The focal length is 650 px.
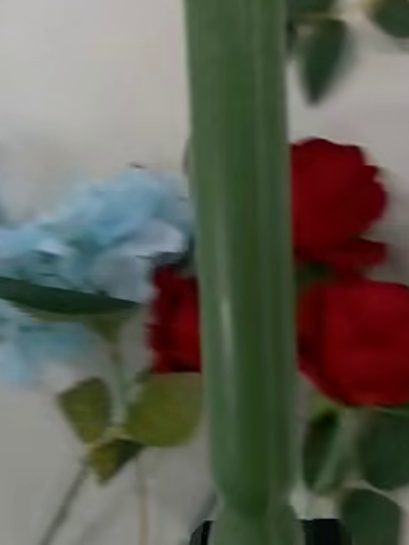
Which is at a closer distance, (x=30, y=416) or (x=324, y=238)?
(x=324, y=238)

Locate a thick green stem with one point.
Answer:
(234,185)

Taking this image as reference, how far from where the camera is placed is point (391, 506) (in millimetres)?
353

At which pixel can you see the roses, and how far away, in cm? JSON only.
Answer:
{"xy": [373, 341], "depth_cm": 30.9}

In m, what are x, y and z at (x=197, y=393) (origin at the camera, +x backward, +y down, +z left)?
(-0.359, 0.065, 0.003)

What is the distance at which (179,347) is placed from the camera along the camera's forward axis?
1.171ft

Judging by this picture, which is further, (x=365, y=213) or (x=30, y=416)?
(x=30, y=416)

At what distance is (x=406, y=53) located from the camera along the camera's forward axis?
1.253 ft

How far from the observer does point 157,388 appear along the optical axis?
14.73 inches

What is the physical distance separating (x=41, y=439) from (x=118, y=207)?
21.1 cm

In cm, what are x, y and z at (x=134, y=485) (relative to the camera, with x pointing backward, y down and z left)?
(-44.5, 14.1, 4.5)

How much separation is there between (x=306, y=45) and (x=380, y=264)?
15.5cm

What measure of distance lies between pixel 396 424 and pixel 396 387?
0.046m

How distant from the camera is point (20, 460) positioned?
19.49 inches

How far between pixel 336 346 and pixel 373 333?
0.019 meters

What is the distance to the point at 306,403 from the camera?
0.391 m

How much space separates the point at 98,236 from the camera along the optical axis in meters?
0.371

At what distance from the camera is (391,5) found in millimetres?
381
